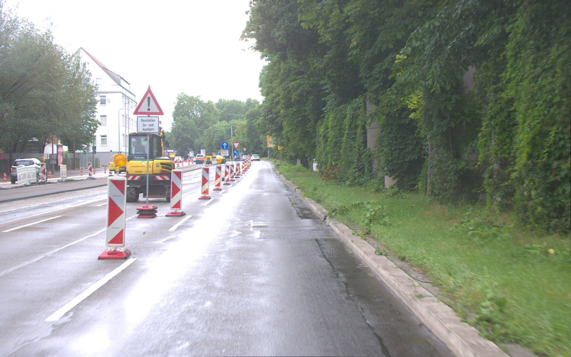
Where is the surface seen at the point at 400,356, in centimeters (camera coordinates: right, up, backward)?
(93, -144, -816)

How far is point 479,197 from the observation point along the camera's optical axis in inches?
925

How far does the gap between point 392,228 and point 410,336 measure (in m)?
8.91

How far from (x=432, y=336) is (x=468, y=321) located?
1.28 ft

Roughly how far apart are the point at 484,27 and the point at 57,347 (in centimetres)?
1266

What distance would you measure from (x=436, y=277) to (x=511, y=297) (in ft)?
7.82

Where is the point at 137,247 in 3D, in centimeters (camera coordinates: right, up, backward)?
(-254, -125, -1775)

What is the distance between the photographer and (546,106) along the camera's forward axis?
15.1 m

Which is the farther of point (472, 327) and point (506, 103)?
point (506, 103)

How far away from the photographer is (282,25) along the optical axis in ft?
143

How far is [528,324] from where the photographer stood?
8.08 m

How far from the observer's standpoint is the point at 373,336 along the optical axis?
9.01m

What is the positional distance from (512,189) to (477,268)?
24.9 ft

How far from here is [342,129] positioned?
55948 millimetres

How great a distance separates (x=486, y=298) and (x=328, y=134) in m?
58.1

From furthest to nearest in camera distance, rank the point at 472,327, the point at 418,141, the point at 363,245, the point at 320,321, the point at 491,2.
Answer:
the point at 418,141
the point at 491,2
the point at 363,245
the point at 320,321
the point at 472,327

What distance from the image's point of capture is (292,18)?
40591mm

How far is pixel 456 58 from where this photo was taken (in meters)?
18.9

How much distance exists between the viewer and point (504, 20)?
19.7 m

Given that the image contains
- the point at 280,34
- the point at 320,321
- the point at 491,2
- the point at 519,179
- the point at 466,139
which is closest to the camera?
the point at 320,321

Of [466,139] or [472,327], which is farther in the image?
[466,139]

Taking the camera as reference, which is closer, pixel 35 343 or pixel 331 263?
pixel 35 343

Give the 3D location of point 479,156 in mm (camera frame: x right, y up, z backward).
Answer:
(4392, 421, -22833)
